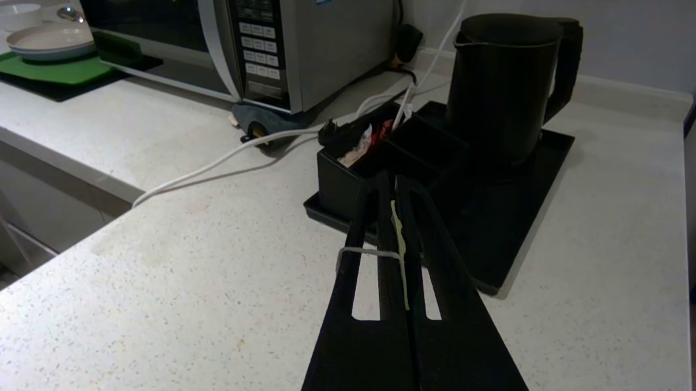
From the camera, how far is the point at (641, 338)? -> 37.5 centimeters
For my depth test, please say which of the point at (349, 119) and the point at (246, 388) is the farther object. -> the point at (349, 119)
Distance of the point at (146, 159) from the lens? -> 63.4 centimeters
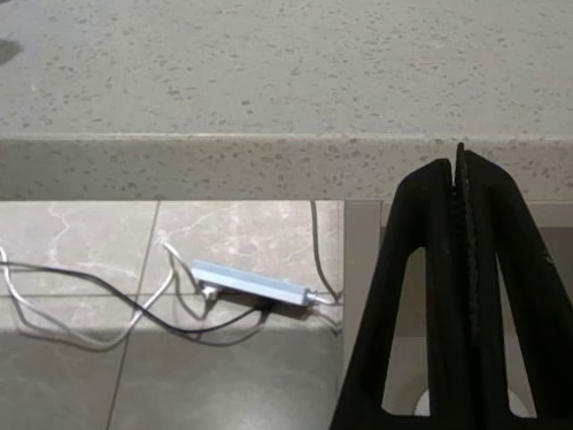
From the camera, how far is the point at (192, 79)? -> 34.5 centimeters
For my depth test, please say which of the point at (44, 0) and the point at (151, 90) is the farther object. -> the point at (44, 0)
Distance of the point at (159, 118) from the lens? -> 32.5 centimeters
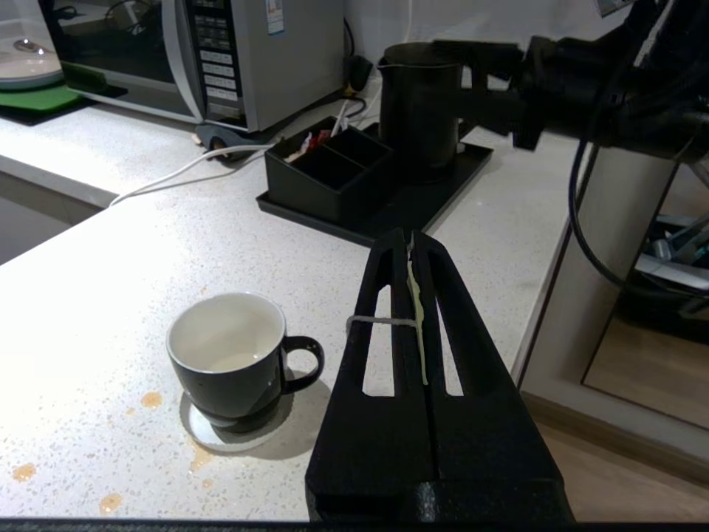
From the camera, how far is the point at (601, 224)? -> 99.9 centimeters
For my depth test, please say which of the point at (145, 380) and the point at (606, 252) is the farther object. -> the point at (606, 252)
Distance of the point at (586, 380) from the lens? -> 123.3 centimeters
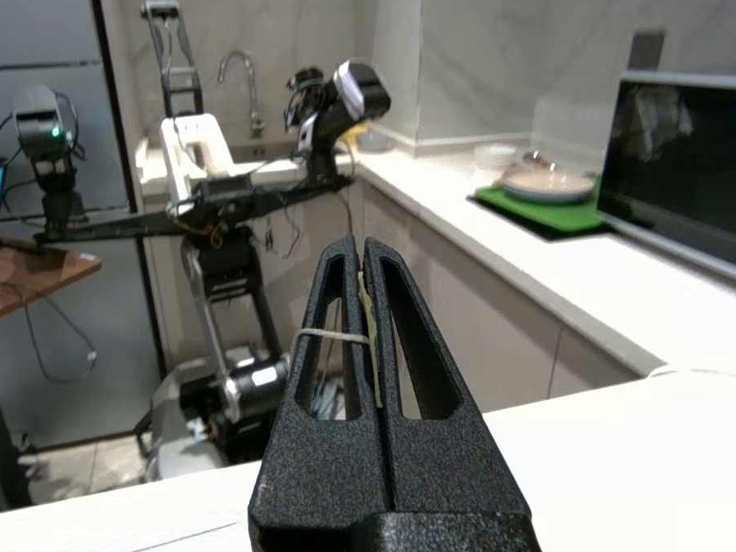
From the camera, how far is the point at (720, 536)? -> 43.5 centimeters
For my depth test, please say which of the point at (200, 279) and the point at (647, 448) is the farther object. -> the point at (200, 279)
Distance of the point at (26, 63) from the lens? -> 127.6 centimeters
